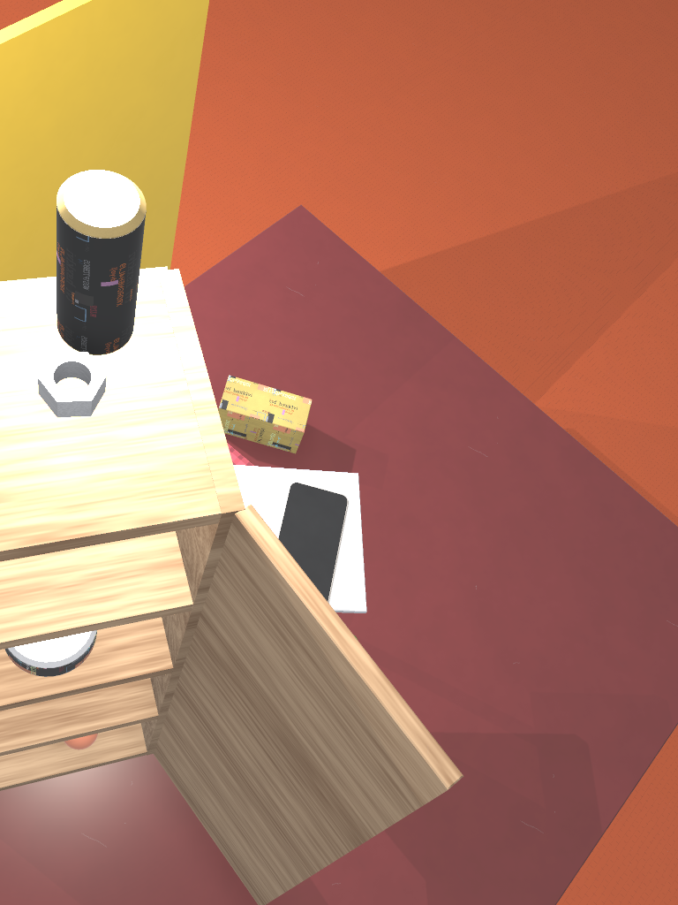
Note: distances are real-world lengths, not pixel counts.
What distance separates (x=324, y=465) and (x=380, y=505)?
0.337ft

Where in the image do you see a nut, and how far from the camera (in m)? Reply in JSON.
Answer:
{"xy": [76, 369], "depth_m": 0.708}

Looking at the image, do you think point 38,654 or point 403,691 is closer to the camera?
point 38,654

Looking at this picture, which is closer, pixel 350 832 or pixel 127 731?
pixel 350 832

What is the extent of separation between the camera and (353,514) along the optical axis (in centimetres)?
127.9

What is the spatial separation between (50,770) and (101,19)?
1023 millimetres

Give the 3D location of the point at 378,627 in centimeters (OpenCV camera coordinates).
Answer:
(5.5, 24.2, 144.7)

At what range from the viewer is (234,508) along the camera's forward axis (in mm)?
697

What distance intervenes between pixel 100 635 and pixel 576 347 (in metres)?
2.08

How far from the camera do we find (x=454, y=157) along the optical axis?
3.06 meters

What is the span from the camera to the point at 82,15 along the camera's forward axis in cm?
144.4

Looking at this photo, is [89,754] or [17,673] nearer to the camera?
[17,673]

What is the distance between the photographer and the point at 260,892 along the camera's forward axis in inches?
46.95

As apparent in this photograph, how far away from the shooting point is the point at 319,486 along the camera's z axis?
128.7cm

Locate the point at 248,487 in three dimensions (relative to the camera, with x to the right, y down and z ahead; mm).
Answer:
(-110, 42, 1264)

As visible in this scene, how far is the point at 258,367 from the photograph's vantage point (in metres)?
1.61

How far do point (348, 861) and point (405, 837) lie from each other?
0.08 metres

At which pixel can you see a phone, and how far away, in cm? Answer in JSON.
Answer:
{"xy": [313, 531], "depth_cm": 124.7}

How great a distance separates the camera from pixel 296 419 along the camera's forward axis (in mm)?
1501
